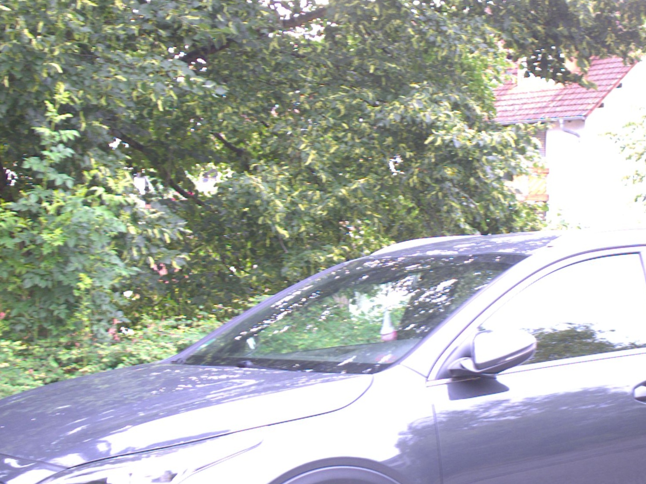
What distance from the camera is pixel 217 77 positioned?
973 cm

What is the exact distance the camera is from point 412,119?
372 inches

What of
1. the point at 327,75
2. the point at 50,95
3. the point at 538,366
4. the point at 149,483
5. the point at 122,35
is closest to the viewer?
the point at 149,483

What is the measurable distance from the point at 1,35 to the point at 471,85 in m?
3.69

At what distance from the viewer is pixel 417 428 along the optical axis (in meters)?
4.54

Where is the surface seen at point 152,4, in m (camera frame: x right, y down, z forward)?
(-1.06, -1.47, 9.27)

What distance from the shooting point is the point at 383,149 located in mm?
9725

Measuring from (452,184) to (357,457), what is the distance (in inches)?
198

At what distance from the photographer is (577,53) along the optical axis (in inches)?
414

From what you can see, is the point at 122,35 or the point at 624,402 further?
the point at 122,35

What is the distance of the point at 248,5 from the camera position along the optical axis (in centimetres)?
948

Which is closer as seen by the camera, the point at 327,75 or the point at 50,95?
the point at 50,95

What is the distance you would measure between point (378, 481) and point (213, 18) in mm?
5365

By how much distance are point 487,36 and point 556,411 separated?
5380 millimetres

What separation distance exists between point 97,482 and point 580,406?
161 centimetres

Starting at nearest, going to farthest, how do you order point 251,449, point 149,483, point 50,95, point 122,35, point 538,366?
point 149,483 → point 251,449 → point 538,366 → point 50,95 → point 122,35

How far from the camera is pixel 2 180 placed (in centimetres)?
1097

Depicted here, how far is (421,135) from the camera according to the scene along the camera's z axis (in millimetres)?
9690

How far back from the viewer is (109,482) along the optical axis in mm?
4266

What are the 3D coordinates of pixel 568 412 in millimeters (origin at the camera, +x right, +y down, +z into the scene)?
(793, 547, 4837)

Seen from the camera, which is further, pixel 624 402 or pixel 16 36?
pixel 16 36

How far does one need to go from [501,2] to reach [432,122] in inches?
58.2

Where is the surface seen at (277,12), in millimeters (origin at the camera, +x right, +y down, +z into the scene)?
(-295, -1473, 9630)
